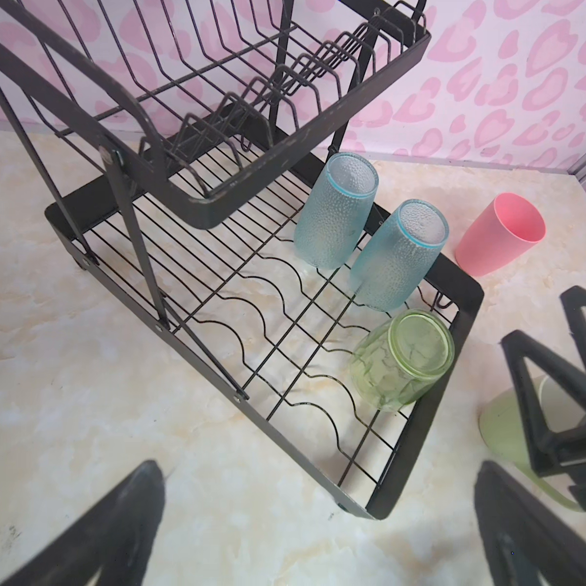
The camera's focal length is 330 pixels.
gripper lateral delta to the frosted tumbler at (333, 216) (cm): right: 2.3
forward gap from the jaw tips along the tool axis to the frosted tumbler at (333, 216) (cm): 28.2
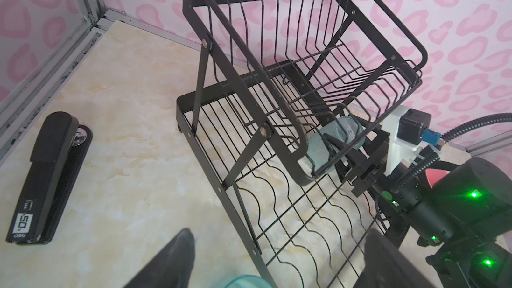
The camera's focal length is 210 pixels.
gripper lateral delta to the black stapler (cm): left: 27.2
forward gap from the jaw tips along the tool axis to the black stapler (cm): 17.7
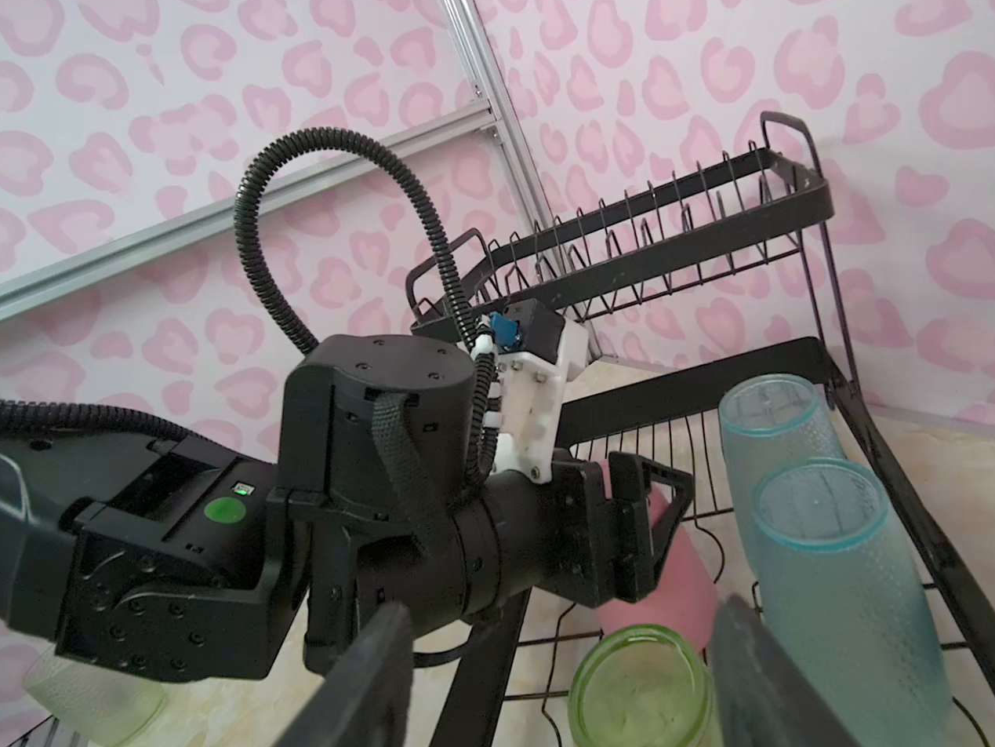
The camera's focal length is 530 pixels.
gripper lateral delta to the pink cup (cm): right: 7.5
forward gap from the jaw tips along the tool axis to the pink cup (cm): 14.7
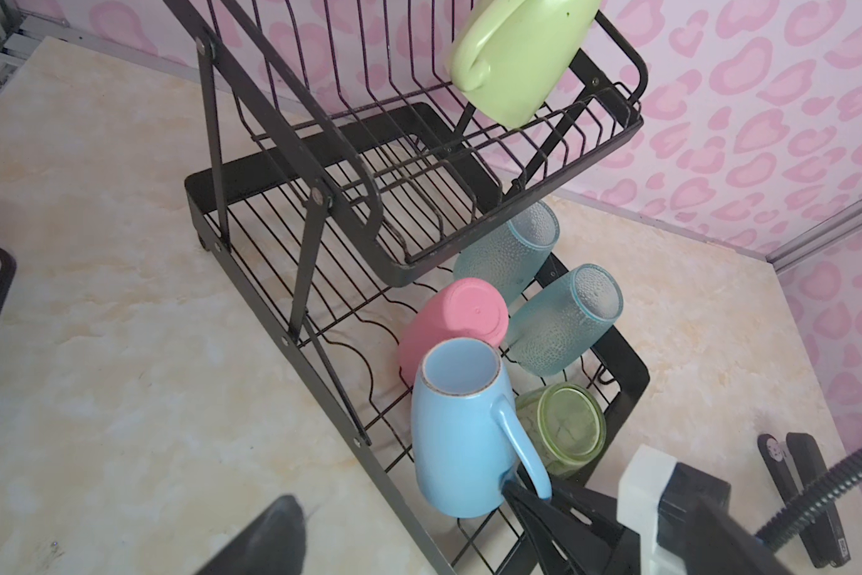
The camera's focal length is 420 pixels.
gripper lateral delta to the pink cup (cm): left: 1.5
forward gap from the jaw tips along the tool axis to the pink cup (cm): 22.6
